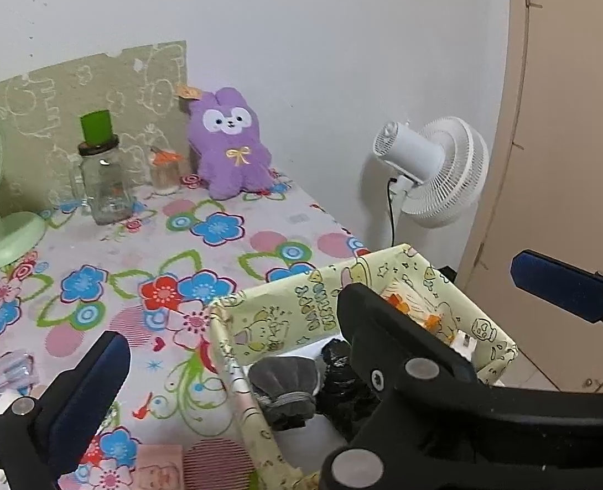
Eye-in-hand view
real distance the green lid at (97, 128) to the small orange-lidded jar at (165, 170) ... 161 mm
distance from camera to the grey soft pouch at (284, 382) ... 250 mm
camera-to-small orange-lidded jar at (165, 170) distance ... 575 mm
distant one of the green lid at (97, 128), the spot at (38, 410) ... the green lid at (97, 128)
